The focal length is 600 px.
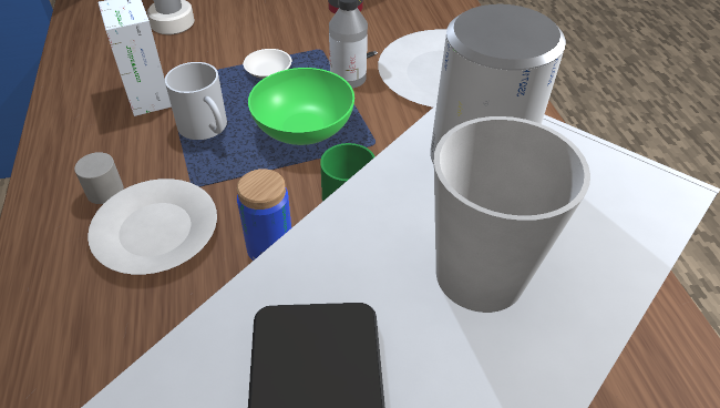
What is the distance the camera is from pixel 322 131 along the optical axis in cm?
86.0

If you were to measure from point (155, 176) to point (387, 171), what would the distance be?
52.1 centimetres

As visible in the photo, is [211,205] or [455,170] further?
[211,205]

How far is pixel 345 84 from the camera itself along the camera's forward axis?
36.89 inches

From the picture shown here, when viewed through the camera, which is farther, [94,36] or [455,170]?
[94,36]

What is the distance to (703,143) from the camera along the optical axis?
232.2 cm

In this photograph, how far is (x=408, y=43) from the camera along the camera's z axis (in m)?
1.094

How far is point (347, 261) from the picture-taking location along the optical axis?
1.304 ft

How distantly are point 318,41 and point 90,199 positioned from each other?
0.519 meters

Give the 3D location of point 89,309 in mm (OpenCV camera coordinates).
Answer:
(-330, 129, 705)

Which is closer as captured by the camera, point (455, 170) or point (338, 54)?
point (455, 170)

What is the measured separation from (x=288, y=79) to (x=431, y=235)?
0.615m

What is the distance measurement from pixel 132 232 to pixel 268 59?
0.432 metres

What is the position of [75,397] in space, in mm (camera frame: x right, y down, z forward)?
(-310, 211, 628)

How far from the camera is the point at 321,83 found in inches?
38.05

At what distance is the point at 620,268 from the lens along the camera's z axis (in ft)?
1.304

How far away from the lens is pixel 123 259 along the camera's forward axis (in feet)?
2.445

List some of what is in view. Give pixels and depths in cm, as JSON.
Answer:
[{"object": "cup", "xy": [505, 183], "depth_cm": 37.2}, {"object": "box", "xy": [135, 53], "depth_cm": 89.1}, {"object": "bowl", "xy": [267, 62], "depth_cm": 106.3}, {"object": "plate", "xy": [152, 226], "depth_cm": 79.4}]
